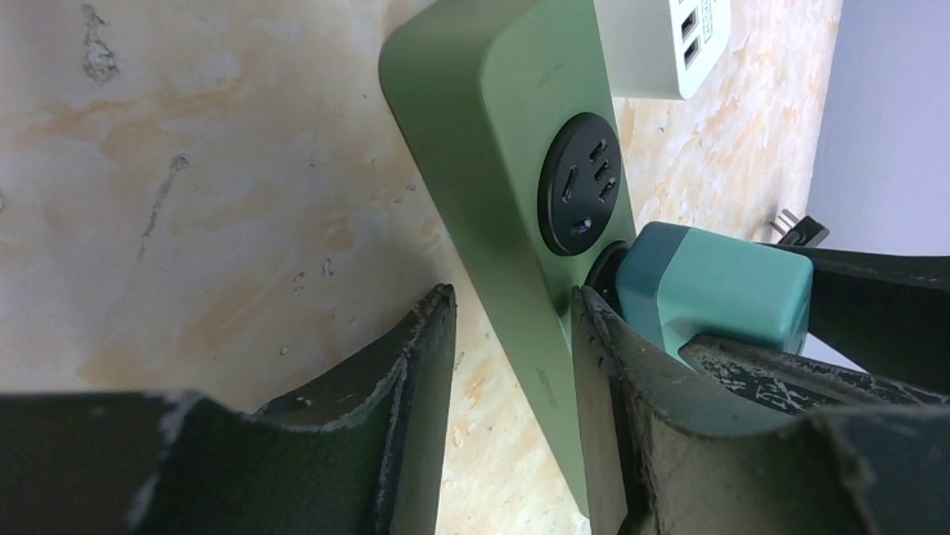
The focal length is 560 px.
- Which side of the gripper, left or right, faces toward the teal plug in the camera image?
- right
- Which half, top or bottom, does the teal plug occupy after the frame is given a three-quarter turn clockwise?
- top
